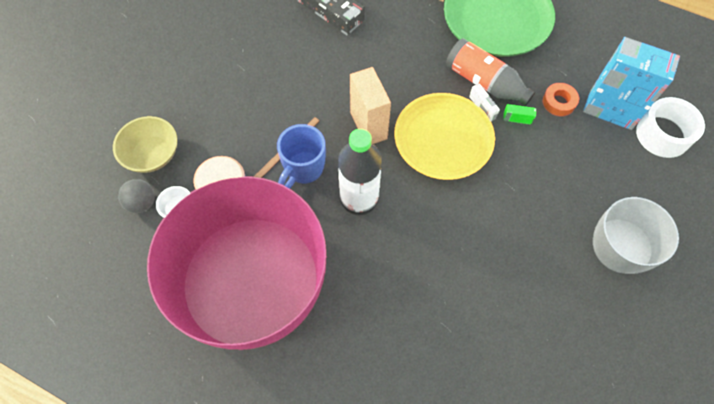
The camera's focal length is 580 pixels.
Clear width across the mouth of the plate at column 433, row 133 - 16.9 centimetres
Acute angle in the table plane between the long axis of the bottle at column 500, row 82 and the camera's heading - 51 deg
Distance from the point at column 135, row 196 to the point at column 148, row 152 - 11.8 centimetres
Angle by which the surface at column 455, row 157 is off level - 0 deg
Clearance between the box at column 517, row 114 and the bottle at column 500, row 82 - 0.5 centimetres
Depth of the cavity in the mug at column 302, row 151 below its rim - 7.6 centimetres
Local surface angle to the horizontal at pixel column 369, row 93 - 0 deg
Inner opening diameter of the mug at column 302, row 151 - 7.0 centimetres
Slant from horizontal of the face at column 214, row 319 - 0 deg
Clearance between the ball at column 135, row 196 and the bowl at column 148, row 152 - 1.5 centimetres
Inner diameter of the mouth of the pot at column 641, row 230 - 11.0 centimetres
